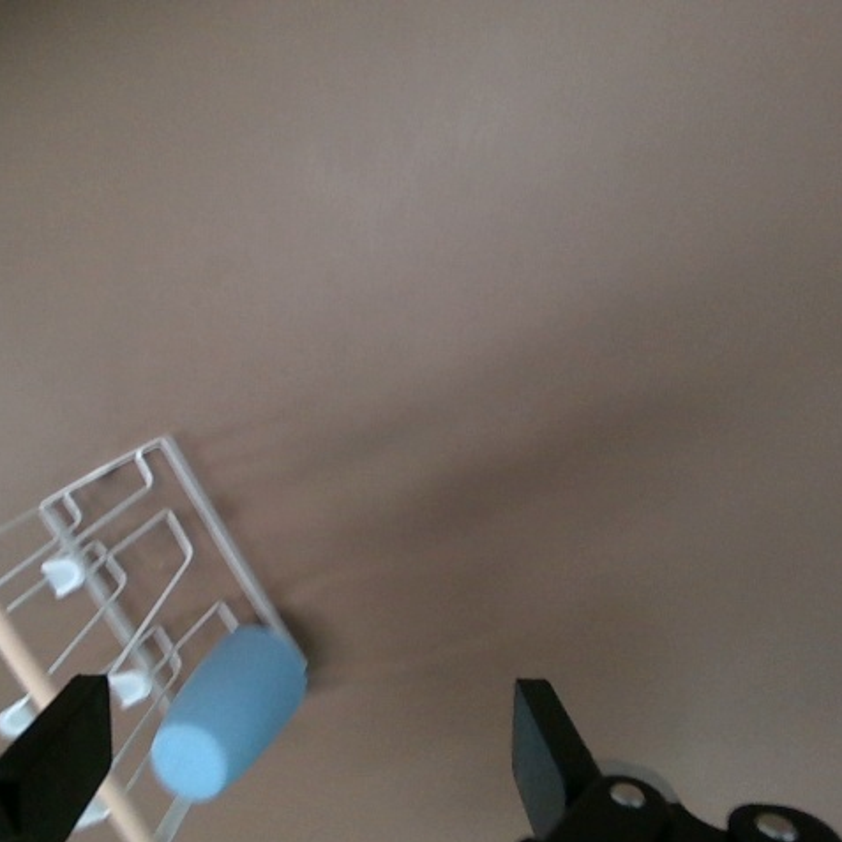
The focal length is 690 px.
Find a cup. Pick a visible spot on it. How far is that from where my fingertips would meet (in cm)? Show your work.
Where the fingertips would meet: pixel (315, 690), depth ≈ 16.4 cm
Cup: pixel (230, 714), depth ≈ 44.2 cm
Forward = object depth - fingertip depth = 44.2 - 16.4 = 27.8 cm
Right of the fingertips ≈ -7.3 cm
Down from the fingertips ≈ 12.1 cm
Straight-line distance = sqrt(forward^2 + right^2 + down^2) = sqrt(27.8^2 + (-7.3)^2 + 12.1^2) = 31.2 cm
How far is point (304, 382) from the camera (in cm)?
50.0
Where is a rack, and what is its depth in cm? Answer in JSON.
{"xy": [122, 583], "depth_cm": 57.0}
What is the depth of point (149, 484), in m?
0.54
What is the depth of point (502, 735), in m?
0.55
